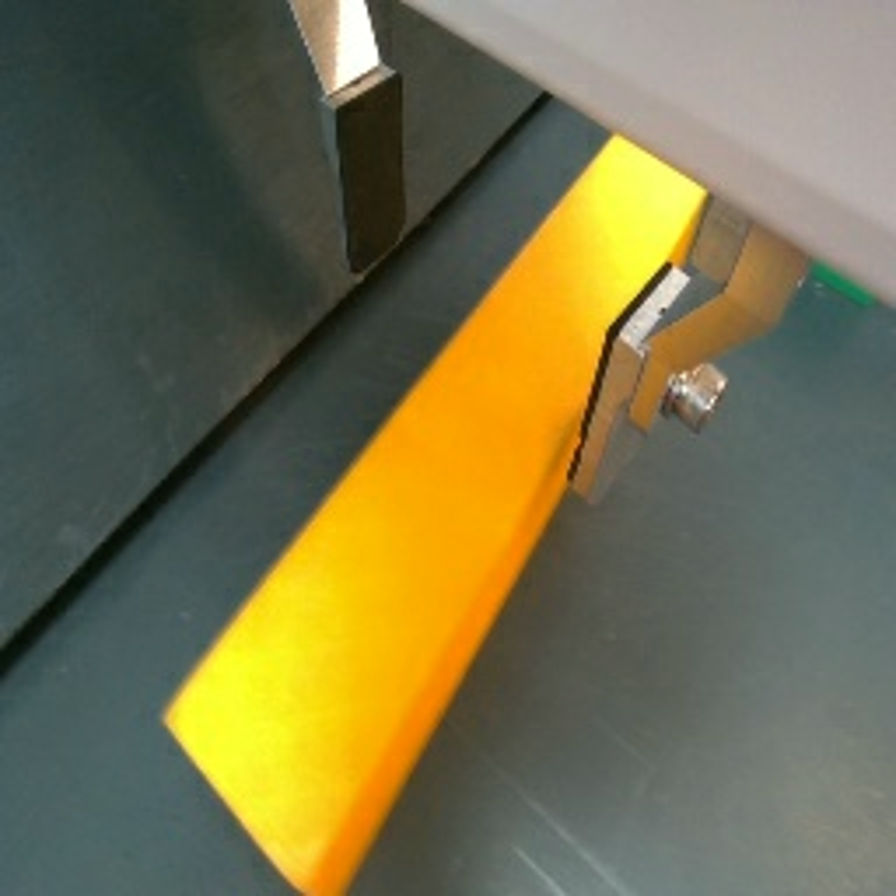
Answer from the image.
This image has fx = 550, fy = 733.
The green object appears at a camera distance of 22.0 centimetres.
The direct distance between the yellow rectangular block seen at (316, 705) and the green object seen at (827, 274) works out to 23.3 centimetres.
